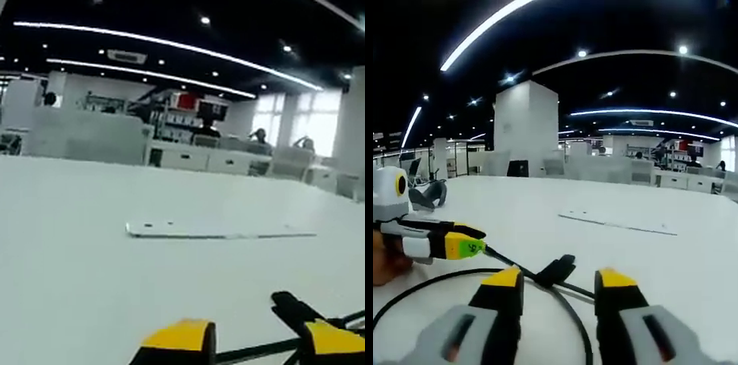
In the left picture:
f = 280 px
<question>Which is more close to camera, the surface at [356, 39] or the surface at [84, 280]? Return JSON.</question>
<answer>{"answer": "surface at [84, 280]"}</answer>
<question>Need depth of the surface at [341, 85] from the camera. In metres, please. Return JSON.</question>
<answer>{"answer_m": 4.938}</answer>
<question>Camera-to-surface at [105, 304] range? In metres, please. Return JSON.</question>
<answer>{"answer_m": 0.192}</answer>
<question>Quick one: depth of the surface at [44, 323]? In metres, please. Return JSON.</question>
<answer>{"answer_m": 0.156}</answer>
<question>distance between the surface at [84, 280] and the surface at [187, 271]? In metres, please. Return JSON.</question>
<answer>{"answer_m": 0.098}</answer>
